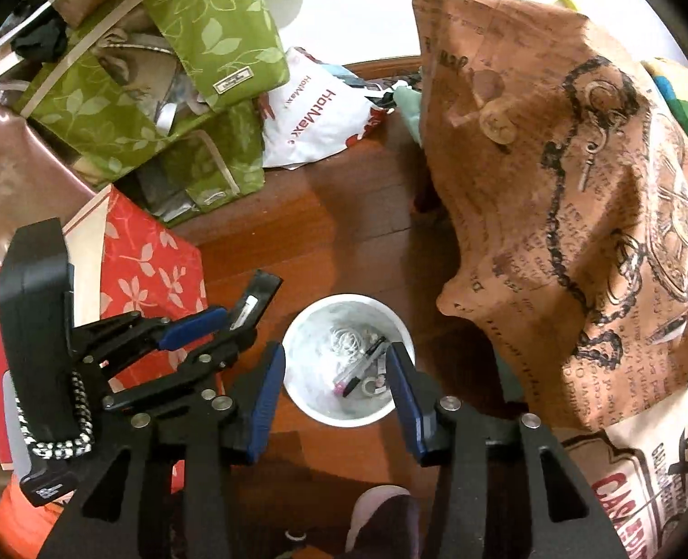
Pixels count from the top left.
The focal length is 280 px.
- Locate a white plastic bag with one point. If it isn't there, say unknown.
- (x=319, y=113)
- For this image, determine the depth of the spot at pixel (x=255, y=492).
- Approximately 472 mm.
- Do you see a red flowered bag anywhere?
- Yes.
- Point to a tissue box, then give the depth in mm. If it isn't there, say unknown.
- unknown
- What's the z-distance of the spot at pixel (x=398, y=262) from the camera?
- Approximately 588 mm.
